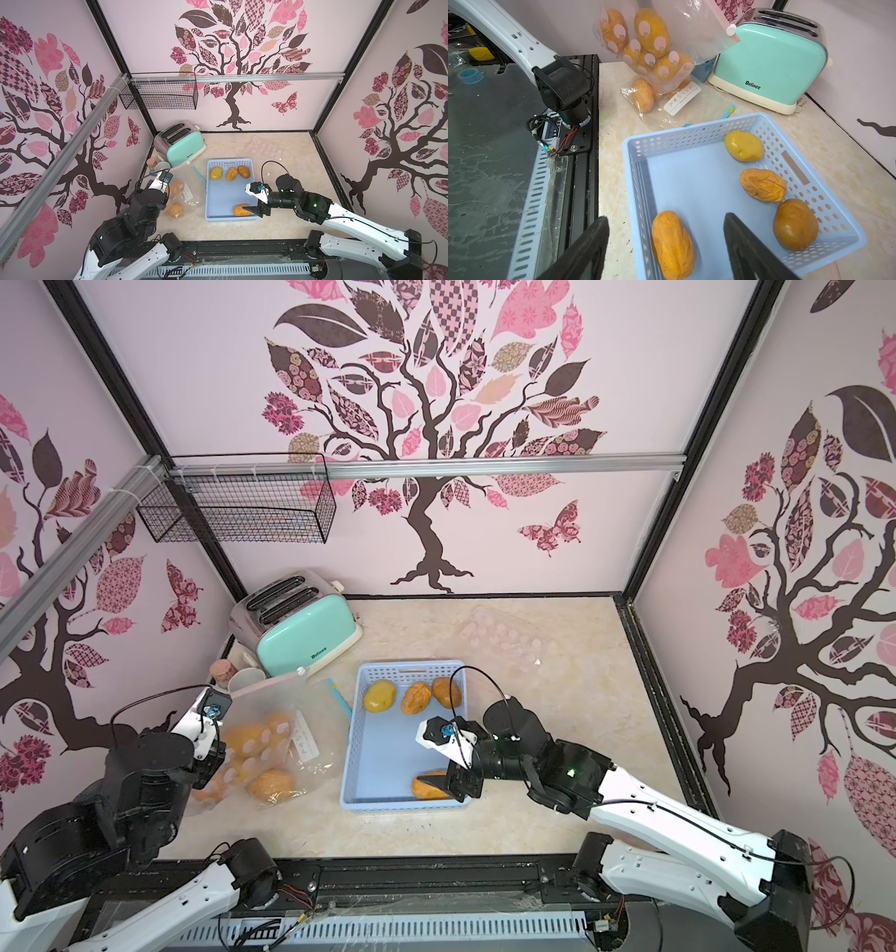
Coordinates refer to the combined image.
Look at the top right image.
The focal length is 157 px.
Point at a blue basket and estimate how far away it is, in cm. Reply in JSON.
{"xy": [681, 174], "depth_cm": 35.5}
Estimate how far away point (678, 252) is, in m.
0.230
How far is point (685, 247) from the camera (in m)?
0.239
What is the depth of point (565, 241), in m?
0.275
